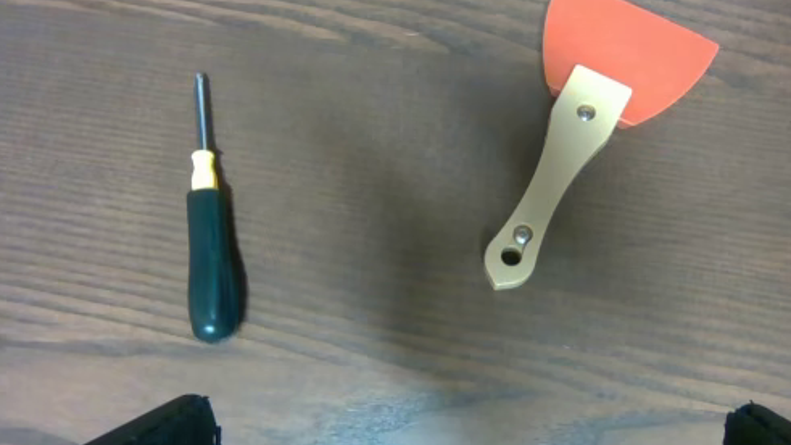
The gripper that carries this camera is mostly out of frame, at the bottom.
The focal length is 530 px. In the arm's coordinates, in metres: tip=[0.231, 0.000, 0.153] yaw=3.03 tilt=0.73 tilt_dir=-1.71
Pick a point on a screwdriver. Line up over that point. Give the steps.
Screwdriver: at (215, 292)
Spot straight below the gripper: (461, 405)
Error right in the picture ≈ -0.118 m
Error up in the picture ≈ 0.050 m
Picture right, in the arm's axes = (cos(yaw), sin(yaw)) = (cos(3.03), sin(3.03)) = (-0.994, 0.111)
Picture up, in the arm's axes = (-sin(yaw), cos(yaw)) = (-0.111, -0.994)
Move = error right · picture right + error up · picture up = -0.118 · (-0.994, 0.111) + 0.050 · (-0.111, -0.994) = (0.112, -0.063) m
Target = tip + move = (0.231, 0.000) + (0.112, -0.063) = (0.343, -0.063) m
Length of the move = √(0.112² + (-0.063)²) = 0.129 m
Lined up before moving (within 0.02 m)? 0.129 ≥ 0.02, so no
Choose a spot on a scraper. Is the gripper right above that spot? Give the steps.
Scraper: at (625, 60)
Spot straight below the gripper: (461, 405)
Error right in the picture ≈ 0.089 m
Error up in the picture ≈ 0.184 m
Picture right, in the arm's axes = (cos(yaw), sin(yaw)) = (cos(3.03), sin(3.03)) = (-0.994, 0.111)
Picture up, in the arm's axes = (-sin(yaw), cos(yaw)) = (-0.111, -0.994)
Move = error right · picture right + error up · picture up = 0.089 · (-0.994, 0.111) + 0.184 · (-0.111, -0.994) = (-0.109, -0.173) m
Target = tip + move = (0.231, 0.000) + (-0.109, -0.173) = (0.122, -0.173) m
Length of the move = √((-0.109)² + (-0.173)²) = 0.204 m
Lined up (within 0.02 m)? 0.204 ≥ 0.02, so no
